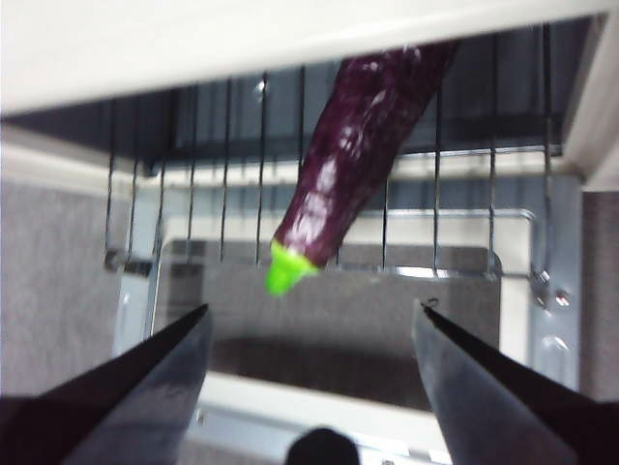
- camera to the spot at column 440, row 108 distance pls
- about 220 mm
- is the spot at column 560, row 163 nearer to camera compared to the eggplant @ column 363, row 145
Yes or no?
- no
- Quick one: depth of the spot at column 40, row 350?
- about 406 mm
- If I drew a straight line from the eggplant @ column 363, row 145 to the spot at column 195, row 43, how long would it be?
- about 91 mm
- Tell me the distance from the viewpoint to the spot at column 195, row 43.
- about 88 mm
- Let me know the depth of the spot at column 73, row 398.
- about 76 mm
